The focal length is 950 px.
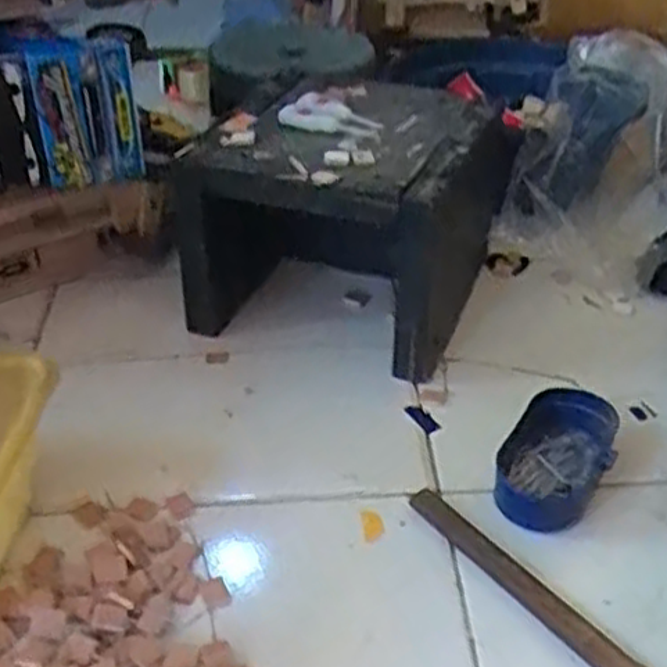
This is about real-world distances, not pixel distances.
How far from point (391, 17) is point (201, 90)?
0.376 metres

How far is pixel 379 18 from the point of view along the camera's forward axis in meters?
1.414

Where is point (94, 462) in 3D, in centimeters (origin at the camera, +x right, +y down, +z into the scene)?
(-22.1, 12.0, 88.4)

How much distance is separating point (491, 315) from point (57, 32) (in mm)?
544

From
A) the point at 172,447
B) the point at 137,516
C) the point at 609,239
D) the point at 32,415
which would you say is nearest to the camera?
the point at 32,415

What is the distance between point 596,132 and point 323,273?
421 millimetres

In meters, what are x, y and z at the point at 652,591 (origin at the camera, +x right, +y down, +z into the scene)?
(0.250, 0.203, 0.730)

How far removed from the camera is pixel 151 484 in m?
0.886

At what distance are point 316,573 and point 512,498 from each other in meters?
0.179

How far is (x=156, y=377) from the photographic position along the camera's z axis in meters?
0.948

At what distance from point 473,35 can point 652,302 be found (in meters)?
0.594

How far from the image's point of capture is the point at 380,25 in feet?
4.657

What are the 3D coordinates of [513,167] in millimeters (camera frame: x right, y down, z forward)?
(201, -185, 1050)

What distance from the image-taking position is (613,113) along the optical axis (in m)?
1.201

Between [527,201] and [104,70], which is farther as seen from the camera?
[527,201]

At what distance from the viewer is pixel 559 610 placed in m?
0.671

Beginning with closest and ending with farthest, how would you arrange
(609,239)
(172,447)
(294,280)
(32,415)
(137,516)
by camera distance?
1. (32,415)
2. (137,516)
3. (172,447)
4. (294,280)
5. (609,239)

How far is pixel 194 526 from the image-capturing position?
0.767 metres

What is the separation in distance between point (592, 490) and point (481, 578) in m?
0.138

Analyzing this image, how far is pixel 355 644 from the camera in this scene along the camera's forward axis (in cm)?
69.6

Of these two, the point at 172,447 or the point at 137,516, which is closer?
the point at 137,516

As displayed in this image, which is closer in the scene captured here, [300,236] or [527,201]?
[300,236]

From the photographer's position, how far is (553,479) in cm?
80.7
